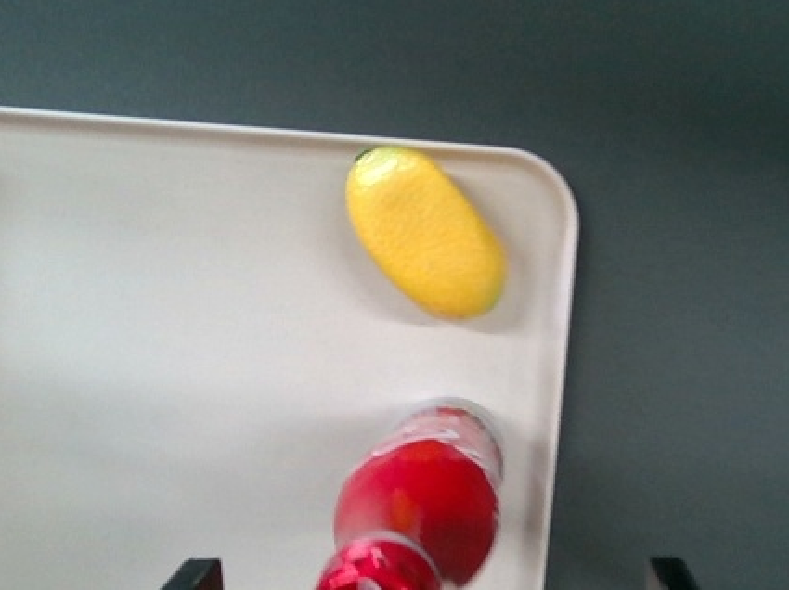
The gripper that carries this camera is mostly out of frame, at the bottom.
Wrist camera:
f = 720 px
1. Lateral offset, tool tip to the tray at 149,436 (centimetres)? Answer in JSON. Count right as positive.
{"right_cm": -14.6}
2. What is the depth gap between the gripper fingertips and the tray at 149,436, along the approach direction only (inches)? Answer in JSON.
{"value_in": 7.2}
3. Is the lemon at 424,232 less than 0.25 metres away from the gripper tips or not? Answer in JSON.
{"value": true}
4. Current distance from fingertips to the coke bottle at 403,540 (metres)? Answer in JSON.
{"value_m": 0.019}
